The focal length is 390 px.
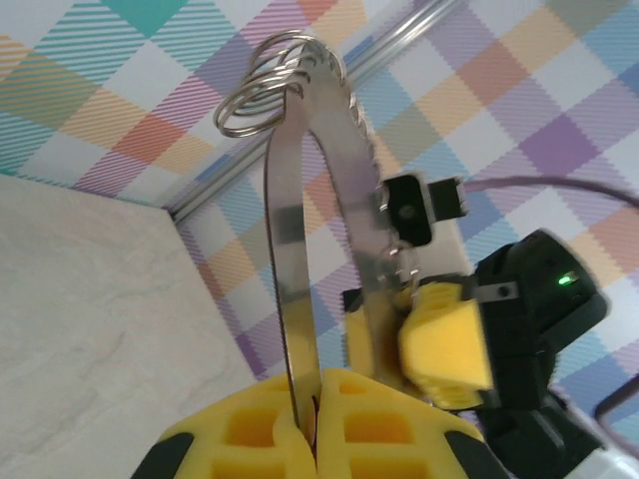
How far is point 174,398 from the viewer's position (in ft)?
1.696

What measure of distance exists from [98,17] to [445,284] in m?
0.464

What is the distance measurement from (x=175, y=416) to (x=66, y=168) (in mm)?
393

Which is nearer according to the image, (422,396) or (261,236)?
(422,396)

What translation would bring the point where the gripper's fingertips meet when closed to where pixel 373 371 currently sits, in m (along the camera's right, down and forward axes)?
(0.021, 0.013, 0.052)

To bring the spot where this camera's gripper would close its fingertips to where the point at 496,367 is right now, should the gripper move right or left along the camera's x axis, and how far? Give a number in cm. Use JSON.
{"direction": "right", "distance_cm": 9.0}

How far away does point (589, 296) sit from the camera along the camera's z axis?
25.1 centimetres

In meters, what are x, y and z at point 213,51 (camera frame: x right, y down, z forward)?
(-0.142, -0.267, 0.548)

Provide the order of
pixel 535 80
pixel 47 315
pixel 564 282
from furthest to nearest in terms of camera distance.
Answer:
1. pixel 535 80
2. pixel 47 315
3. pixel 564 282

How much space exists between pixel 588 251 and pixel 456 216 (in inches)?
21.51

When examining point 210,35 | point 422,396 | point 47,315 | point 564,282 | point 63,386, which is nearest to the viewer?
point 422,396

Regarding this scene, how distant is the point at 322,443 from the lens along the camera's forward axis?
61 millimetres

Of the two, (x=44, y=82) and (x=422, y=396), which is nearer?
(x=422, y=396)

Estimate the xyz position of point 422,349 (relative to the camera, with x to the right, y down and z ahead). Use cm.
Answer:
(3.9, 3.9, 14.1)

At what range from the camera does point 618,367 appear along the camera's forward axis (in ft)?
1.967

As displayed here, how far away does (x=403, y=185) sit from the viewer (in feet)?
0.716

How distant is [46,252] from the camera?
48.3 cm

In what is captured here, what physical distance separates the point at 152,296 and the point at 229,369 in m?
0.177

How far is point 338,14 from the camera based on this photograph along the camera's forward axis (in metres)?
0.619

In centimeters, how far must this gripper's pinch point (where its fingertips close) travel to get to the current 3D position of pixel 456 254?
15.4

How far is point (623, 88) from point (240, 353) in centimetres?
78.0

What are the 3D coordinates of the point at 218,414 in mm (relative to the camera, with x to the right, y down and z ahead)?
(-17, 31, 69)

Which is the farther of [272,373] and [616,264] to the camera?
[272,373]

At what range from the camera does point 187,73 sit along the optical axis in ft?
1.826

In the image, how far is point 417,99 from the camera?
28.69 inches

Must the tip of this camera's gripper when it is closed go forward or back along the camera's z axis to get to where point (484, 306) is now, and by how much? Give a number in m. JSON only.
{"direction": "forward", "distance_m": 0.112}

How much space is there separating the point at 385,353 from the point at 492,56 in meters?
0.719
